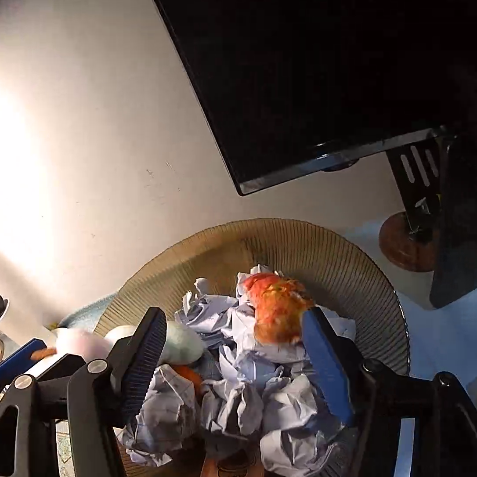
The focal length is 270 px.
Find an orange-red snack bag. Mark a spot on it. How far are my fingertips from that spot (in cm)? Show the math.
Where the fingertips would meet: pixel (234, 317), depth ≈ 12.9 cm
Orange-red snack bag: pixel (277, 305), depth ≈ 16.3 cm
Forward = object depth - fingertip depth = 16.3 - 12.9 = 3.4 cm
Right of the fingertips ≈ 2.7 cm
Down from the fingertips ≈ 0.2 cm
Distance = √(forward² + right² + down²) = √(3.4² + 2.7² + 0.2²) = 4.3 cm
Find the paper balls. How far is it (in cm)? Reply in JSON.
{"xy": [229, 405], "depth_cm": 14.1}
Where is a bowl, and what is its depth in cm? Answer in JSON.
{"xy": [272, 230], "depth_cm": 25.8}
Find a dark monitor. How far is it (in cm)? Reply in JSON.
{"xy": [316, 63], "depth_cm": 9.8}
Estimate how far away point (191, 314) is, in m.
0.232
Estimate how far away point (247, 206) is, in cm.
27.8
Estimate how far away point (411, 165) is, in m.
0.210
